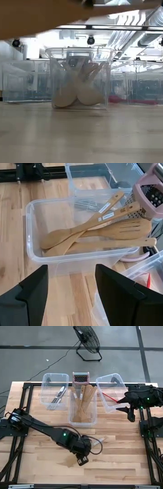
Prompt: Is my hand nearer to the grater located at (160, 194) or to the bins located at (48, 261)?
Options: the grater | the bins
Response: the bins

